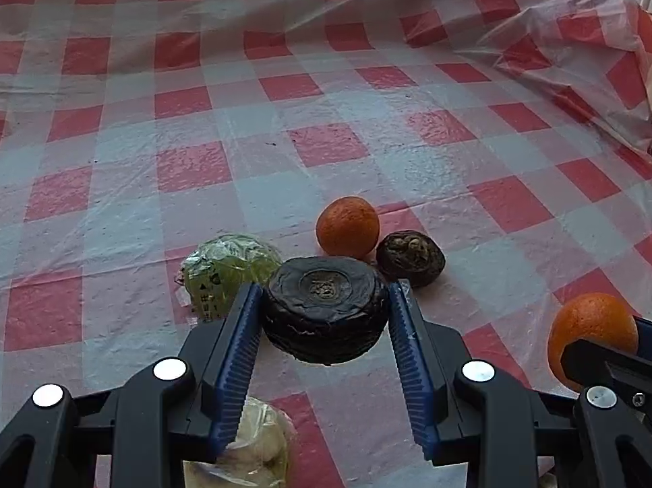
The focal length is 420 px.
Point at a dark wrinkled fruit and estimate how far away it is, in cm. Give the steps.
Position in the image: (409, 255)
Edges: (377, 247), (443, 268)
Apparent size = sqrt((443 - 377)**2 + (268 - 247)**2) = 69 px
Actual size ~ 4.1 cm
Distance from the camera = focal length * actual size / apparent size = 420 * 4.1 / 69 = 25.0 cm
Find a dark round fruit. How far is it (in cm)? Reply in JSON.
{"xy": [323, 307], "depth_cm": 11.0}
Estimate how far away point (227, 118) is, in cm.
36.9
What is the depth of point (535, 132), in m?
0.40
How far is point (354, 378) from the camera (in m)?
0.20
